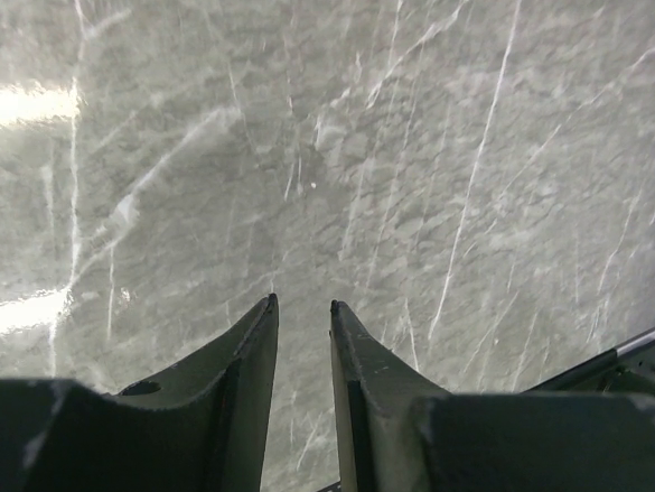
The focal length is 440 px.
Weighing the surface at column 149, row 214 against the surface at column 442, row 137 for camera distance, the nearer is the surface at column 149, row 214.
Of the pair the surface at column 37, row 326 and the surface at column 367, row 0, the one farther out is the surface at column 367, row 0.
Relative to the surface at column 231, row 260, the surface at column 653, row 274 is further back by twenty-two centimetres.
The photo places the surface at column 146, row 279 at a depth of twenty-seven centimetres.
The surface at column 367, row 0 lies at a distance from the surface at column 442, row 137 of about eleven centimetres.
